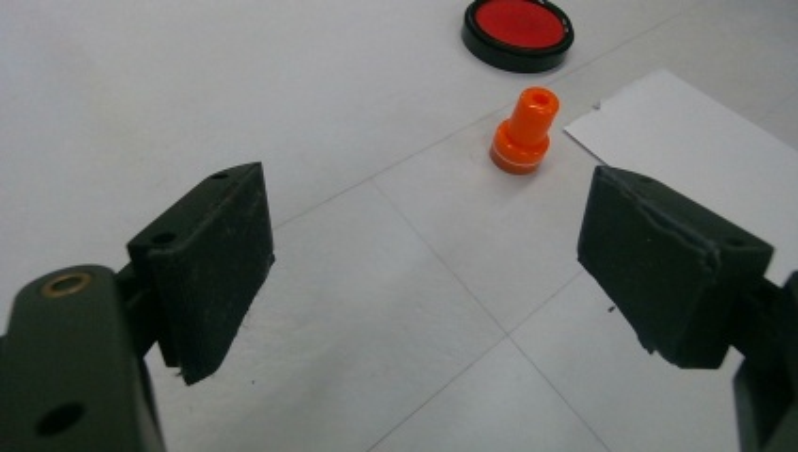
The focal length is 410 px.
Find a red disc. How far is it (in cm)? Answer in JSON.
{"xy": [516, 21], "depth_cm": 25.1}
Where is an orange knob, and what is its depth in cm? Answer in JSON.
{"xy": [520, 147], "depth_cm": 19.1}
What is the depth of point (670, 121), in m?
0.230
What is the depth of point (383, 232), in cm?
17.4
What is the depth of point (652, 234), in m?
0.079
